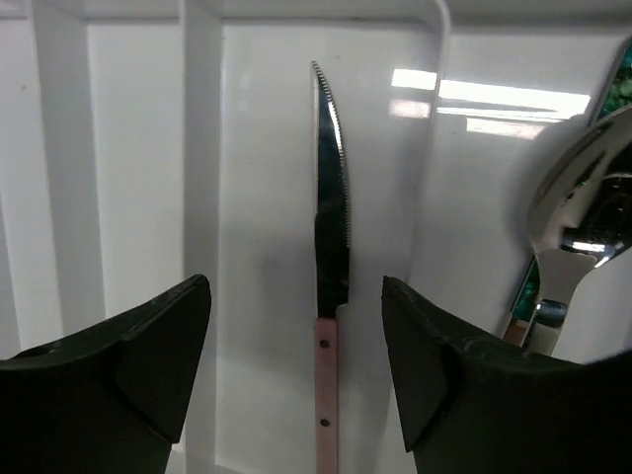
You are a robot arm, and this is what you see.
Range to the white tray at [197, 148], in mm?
~192 millimetres
